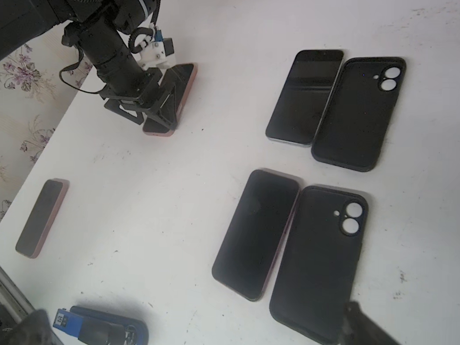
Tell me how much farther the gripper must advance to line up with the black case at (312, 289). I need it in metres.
0.162 m.
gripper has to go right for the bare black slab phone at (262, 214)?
Yes.
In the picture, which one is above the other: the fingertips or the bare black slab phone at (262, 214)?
The bare black slab phone at (262, 214).
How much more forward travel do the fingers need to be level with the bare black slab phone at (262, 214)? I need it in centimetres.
24.6 cm.
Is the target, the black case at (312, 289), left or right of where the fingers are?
Right.
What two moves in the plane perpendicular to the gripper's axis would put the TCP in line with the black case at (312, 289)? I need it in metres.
0.131 m right, 0.178 m down.
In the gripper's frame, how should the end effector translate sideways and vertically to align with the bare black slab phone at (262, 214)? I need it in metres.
0.092 m right, 0.147 m down.
